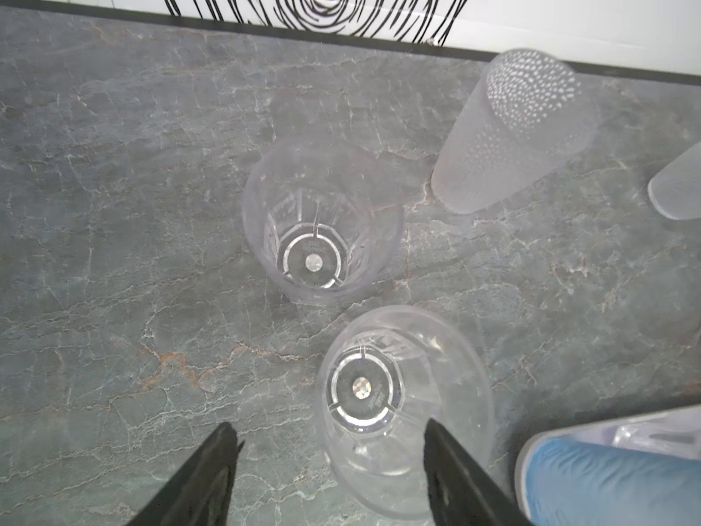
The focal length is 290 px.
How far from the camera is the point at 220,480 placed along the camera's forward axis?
7.6cm

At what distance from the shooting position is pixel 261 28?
12.23 inches

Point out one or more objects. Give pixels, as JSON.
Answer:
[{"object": "upright clear glass", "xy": [387, 396]}]

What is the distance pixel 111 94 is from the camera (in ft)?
0.790

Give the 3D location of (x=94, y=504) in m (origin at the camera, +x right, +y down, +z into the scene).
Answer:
(-0.155, 0.136, 0.165)

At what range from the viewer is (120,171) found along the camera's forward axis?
0.224 m

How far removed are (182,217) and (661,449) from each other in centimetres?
40.8

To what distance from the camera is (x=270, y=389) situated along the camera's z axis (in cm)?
20.3

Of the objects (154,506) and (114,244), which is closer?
(154,506)

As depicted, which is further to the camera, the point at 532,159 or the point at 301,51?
the point at 301,51

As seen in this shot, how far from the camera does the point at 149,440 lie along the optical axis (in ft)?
0.591

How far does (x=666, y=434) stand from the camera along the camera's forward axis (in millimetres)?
240

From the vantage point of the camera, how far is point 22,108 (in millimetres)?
222

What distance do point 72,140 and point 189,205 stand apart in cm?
10.6

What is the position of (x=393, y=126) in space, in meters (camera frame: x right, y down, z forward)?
(0.040, -0.123, 0.290)

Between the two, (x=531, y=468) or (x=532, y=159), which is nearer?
(x=532, y=159)

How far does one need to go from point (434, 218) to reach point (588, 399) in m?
0.184

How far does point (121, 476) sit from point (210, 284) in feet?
0.403
